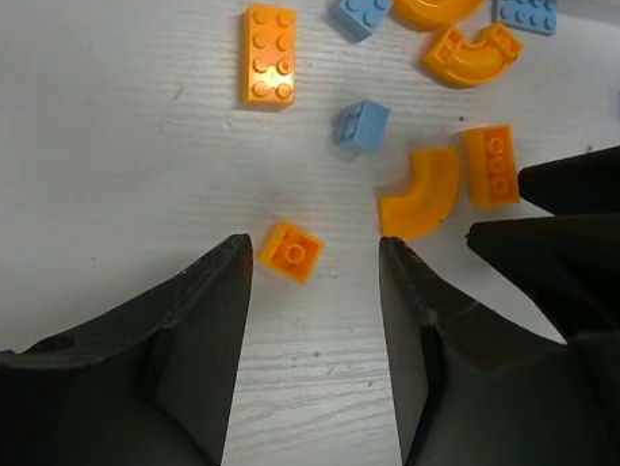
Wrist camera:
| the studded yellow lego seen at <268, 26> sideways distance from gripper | Left 1.8 centimeters |
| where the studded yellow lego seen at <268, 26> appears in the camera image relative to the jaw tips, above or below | Above |
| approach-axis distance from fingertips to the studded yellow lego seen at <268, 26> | 6.8 centimeters |
